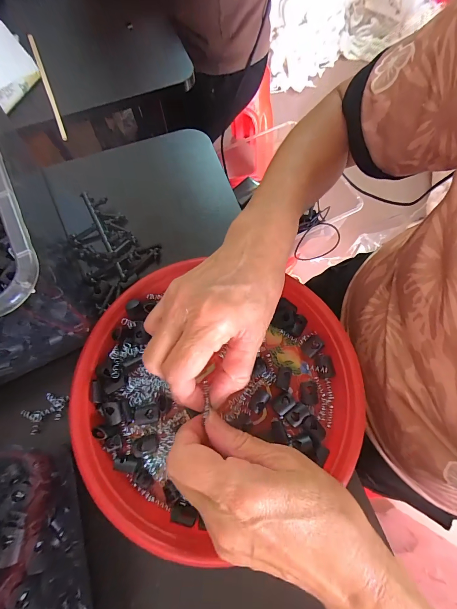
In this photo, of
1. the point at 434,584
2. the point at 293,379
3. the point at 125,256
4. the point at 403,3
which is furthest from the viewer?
the point at 403,3

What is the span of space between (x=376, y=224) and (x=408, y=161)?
98.3 cm

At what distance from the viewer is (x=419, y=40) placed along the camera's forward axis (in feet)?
0.70

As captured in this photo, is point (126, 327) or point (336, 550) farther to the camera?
point (126, 327)

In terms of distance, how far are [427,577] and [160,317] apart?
2.616 ft

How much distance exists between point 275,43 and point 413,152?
1.59 metres

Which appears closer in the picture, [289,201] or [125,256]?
[289,201]

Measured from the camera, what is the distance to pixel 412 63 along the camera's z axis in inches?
8.57

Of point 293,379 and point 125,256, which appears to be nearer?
point 293,379

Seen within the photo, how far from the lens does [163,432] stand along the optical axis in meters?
0.25

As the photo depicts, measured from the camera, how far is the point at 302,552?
5.96 inches

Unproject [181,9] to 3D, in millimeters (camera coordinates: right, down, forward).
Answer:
(-90, -564, 553)

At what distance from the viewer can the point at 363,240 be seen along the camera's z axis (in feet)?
3.59

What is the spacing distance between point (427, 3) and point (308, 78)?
0.94 m

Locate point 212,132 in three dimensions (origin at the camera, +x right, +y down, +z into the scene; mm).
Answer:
(-44, -459, 774)

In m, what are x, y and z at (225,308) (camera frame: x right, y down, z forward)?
(-0.002, 0.002, 0.170)

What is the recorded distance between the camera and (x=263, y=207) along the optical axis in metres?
0.23

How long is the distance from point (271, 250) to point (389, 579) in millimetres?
198

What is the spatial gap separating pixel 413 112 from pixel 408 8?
2096mm

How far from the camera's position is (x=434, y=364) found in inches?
9.56

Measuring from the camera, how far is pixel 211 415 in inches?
7.58

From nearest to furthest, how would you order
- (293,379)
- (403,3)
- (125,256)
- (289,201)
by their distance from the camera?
(289,201) < (293,379) < (125,256) < (403,3)

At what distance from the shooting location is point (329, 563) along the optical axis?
0.497 feet
